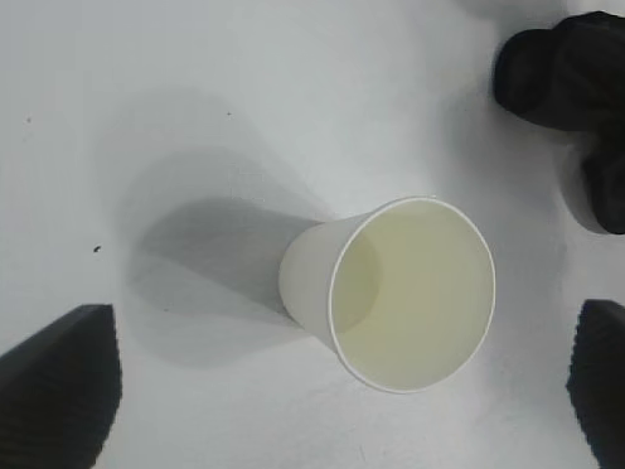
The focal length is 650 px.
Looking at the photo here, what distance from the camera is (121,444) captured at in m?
0.278

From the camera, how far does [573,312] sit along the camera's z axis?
1.238 feet

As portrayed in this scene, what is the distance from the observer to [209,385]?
11.52 inches

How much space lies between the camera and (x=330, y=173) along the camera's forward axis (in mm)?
315

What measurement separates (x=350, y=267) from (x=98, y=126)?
0.131 meters

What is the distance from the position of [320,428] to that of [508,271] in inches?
5.26

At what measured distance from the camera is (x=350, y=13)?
31.9 cm

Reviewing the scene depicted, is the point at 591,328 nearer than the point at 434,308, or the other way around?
the point at 591,328

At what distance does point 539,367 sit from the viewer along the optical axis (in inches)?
14.43

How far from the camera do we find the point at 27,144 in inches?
10.37

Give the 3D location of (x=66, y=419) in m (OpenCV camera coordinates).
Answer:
(-0.038, 0.029, 0.107)

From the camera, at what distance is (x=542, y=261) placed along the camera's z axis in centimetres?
36.7

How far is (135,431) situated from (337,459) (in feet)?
0.313

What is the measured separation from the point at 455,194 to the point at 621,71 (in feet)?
0.419

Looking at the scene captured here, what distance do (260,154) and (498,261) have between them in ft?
0.483

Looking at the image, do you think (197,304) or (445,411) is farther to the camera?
(445,411)

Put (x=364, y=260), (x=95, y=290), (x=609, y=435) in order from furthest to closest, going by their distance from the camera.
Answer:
(x=364, y=260) > (x=95, y=290) > (x=609, y=435)

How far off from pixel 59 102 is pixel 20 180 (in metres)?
0.035

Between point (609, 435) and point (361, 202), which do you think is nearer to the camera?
point (609, 435)

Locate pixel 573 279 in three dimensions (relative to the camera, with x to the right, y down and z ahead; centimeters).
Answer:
(15.3, 2.6, 37.6)

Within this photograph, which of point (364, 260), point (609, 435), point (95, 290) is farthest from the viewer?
point (364, 260)

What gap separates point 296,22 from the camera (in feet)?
1.011

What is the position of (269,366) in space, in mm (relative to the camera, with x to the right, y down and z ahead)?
(-20, 60, 304)
